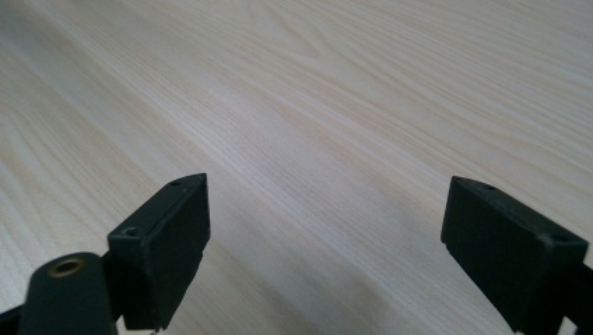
(1) Where along the depth axis is the surface at (469, 249), counting from the camera (centimetres)? Just the number.
Solution: 8.3
(2) What's the depth to the surface at (272, 92) (centimetres)? Just the number.
Solution: 18.5
(3) Distance, the surface at (469, 249) to the surface at (94, 42) (centimetres)? Just the number.
Solution: 23.7
(4) What's the camera depth reading for the surface at (462, 101) (centimetres)? Just the number.
Solution: 19.5
(5) Of the surface at (564, 85) and the surface at (527, 274), is the latter farther from the camera? (Y/N)
Solution: N
